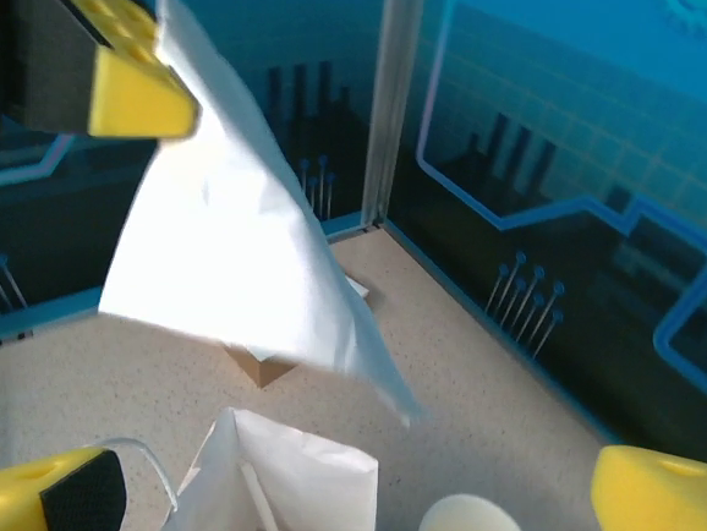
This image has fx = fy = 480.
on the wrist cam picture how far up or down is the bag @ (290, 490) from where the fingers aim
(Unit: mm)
235 millimeters down
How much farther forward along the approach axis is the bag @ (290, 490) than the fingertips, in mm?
201 millimeters
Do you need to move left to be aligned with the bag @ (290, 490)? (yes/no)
Yes
